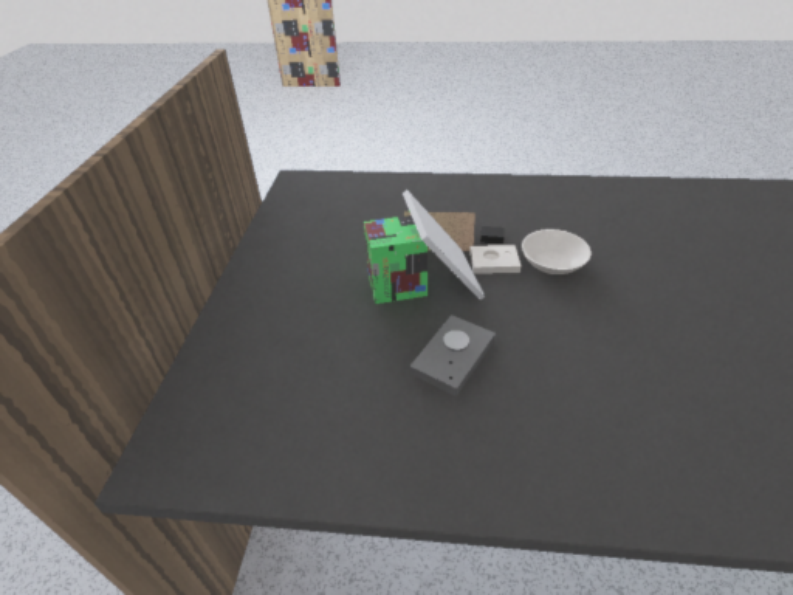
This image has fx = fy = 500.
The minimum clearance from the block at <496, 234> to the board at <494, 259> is 0.026 m.
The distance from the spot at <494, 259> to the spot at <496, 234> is 0.070 m.
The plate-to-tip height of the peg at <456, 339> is 0.007 m.
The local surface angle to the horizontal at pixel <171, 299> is 90 deg.
